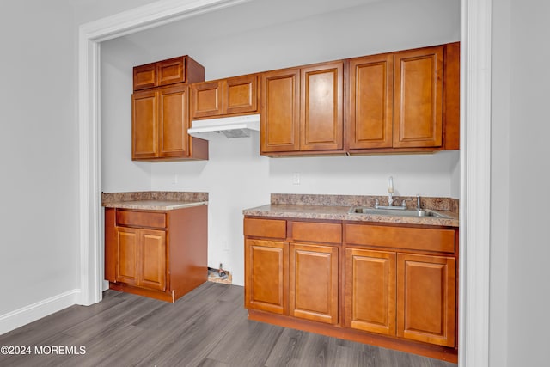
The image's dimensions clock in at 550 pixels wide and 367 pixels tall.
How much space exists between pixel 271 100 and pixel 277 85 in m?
0.14

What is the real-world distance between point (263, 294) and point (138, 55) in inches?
124

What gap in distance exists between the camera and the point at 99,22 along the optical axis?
7.76ft

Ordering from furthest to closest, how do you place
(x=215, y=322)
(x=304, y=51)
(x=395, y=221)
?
(x=304, y=51) > (x=215, y=322) > (x=395, y=221)

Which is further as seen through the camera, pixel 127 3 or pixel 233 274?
pixel 233 274

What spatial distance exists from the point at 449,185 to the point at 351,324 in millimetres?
1381

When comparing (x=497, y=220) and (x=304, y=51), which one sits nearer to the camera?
(x=497, y=220)

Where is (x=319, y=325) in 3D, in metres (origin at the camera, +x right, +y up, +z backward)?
(0.35, -1.11, -1.99)

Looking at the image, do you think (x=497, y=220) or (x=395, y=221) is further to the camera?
(x=395, y=221)

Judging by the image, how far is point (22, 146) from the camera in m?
2.08

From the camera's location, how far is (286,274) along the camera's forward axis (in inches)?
80.0

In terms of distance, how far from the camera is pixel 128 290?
2.73 metres

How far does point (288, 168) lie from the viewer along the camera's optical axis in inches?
105

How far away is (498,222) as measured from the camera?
1.29 metres

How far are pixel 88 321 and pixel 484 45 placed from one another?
11.0ft

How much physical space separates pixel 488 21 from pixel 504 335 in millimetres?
1594

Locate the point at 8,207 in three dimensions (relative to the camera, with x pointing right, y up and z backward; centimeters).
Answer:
(-210, -19, -200)

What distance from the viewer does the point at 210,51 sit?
2.99 meters

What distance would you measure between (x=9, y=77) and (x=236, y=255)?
2512 mm

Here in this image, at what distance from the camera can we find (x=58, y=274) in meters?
2.35

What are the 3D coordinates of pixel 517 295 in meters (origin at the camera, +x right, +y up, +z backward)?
(1.09, -0.50, -1.14)

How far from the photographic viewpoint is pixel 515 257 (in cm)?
117

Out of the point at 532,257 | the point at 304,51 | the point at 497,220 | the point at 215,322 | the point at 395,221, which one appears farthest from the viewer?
the point at 304,51
